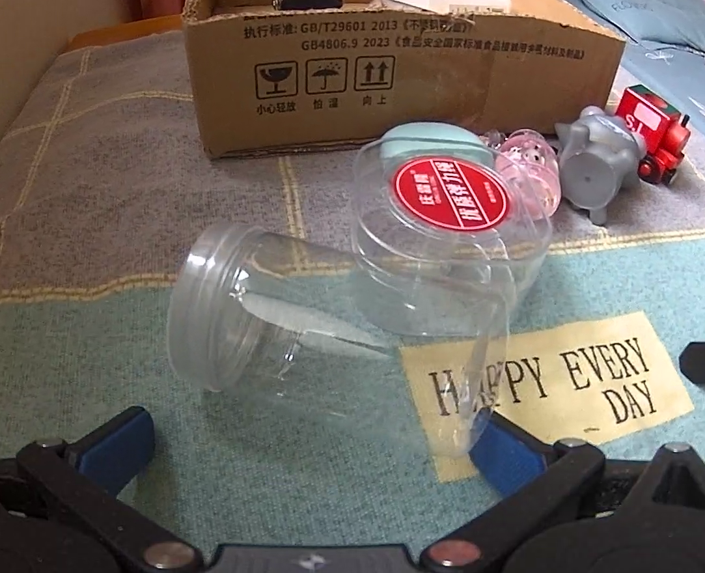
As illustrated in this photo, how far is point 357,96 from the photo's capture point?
0.764 feet

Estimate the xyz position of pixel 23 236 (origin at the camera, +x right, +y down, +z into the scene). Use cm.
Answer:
(-15.8, -2.5, 19.5)

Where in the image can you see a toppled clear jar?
[290, 322]

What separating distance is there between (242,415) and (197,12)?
0.193 meters

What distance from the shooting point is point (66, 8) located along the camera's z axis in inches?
14.71

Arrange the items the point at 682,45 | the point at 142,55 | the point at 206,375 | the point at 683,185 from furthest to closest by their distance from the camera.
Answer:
the point at 682,45, the point at 142,55, the point at 683,185, the point at 206,375

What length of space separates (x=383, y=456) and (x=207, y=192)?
14.7cm

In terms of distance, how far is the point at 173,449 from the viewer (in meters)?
0.142

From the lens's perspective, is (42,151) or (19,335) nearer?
(19,335)

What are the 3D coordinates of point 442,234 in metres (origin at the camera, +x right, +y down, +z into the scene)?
(0.030, -0.017, 0.160)

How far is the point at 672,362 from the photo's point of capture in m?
0.179

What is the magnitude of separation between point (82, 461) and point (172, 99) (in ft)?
0.808

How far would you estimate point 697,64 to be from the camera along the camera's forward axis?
34.90 inches

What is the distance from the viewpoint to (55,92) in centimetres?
29.3

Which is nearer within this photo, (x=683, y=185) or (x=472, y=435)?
(x=472, y=435)

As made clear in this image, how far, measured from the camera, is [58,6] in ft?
1.156

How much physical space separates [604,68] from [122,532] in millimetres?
318

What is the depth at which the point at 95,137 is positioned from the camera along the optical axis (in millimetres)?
248
